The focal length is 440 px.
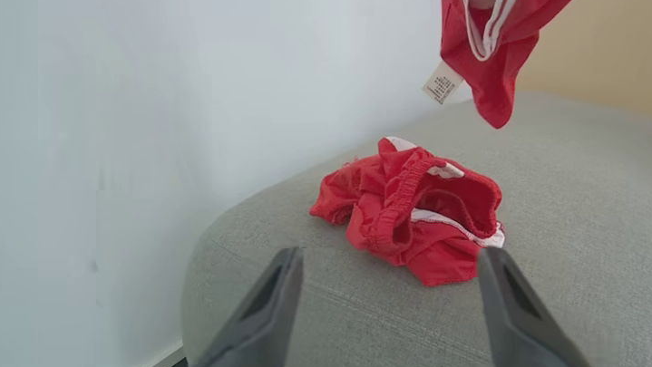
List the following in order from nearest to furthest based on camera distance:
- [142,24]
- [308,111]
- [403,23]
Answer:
[142,24] < [308,111] < [403,23]

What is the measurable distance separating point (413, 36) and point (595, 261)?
2.537 ft

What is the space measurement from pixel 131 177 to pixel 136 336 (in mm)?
223

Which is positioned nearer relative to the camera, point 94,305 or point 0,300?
point 0,300

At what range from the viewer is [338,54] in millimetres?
843

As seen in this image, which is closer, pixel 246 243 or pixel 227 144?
pixel 246 243

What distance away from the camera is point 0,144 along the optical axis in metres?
0.455

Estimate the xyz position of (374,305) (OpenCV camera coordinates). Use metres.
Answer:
(0.045, 0.111, 0.386)

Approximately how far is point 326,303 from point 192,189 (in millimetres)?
321

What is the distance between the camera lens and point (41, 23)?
1.527 feet

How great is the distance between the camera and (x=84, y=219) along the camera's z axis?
532mm

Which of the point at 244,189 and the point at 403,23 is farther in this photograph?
the point at 403,23

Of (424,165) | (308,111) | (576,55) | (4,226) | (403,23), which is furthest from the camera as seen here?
(576,55)

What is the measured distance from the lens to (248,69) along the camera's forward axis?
2.248ft

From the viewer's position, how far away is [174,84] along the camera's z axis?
23.39 inches

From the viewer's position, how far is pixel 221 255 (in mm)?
479

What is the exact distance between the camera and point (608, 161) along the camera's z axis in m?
0.648

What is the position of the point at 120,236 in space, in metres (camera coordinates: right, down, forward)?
(-0.253, 0.068, 0.572)

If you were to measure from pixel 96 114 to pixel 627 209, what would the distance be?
0.642 meters

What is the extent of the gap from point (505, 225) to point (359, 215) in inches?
7.01

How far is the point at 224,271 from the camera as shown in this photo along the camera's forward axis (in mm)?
470

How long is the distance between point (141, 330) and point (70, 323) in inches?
4.10

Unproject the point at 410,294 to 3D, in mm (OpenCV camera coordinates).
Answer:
(77, 101, 384)
